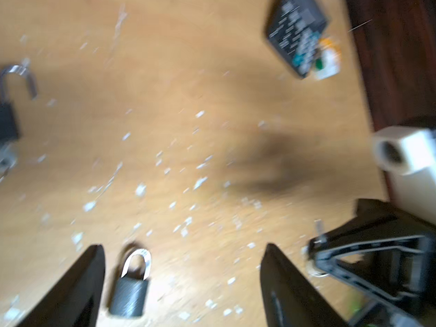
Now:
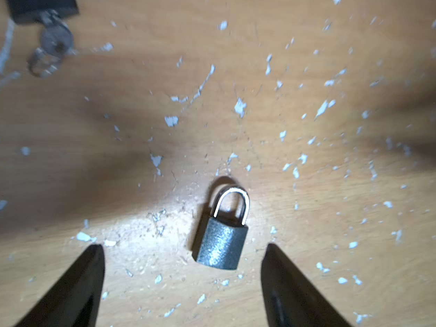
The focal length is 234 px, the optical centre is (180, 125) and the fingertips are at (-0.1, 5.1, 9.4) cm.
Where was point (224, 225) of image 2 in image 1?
[131, 280]
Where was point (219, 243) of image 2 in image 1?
[129, 297]
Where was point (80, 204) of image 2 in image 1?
[11, 284]
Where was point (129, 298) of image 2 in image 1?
out of view
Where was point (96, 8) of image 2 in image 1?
[33, 133]
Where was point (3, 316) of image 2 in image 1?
out of view
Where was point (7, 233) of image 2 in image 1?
out of view
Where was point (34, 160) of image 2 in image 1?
out of view
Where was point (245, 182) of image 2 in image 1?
[147, 244]
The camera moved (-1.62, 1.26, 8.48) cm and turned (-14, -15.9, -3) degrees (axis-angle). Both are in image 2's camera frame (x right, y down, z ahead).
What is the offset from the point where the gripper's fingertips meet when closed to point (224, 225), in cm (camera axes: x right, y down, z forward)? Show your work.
In image 1: (131, 280)
Lens distortion: small
Corrected for the turn = (131, 280) rotated by (14, 15.9, 3) degrees = (193, 205)
Parallax in x = 193 - 224 = -31 px
Pixels from centre = 193 - 180 = 13 px
Depth = (focal length * move right - pixels from centre * move ahead) / parallax = (234 * (-1.62) - 13 * 8.48) / (-31) = (-379.08 - 110.24) / (-31) = -489.32 / (-31) = 15.8 cm
Right of the camera ~ 3.0 cm
Down from the camera ~ 6.3 cm
Offset = (right, down, depth) - fingertips = (3.0, 6.3, 15.8) - (-0.1, 5.1, 9.4) = (3.1, 1.2, 6.4) cm
Between the fingers? no
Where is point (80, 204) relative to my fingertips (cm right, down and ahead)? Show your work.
In image 1: (11, 284)
Lens distortion: small
Corrected for the turn = (11, 284) rotated by (14, 15.9, 3) degrees = (102, 191)
Parallax in x = 102 - 80 = 22 px
Pixels from centre = 102 - 180 = -78 px
Depth = (focal length * move right - pixels from centre * move ahead) / parallax = (234 * (-1.62) - (-78) * 8.48) / 22 = (-379.08 - (-661.44)) / 22 = 282.36 / 22 = 12.8 cm
Right of the camera ~ -5.5 cm
Down from the camera ~ 4.0 cm
Offset = (right, down, depth) - fingertips = (-5.5, 4.0, 12.8) - (-0.1, 5.1, 9.4) = (-5.4, -1.1, 3.4) cm
Between the fingers? no
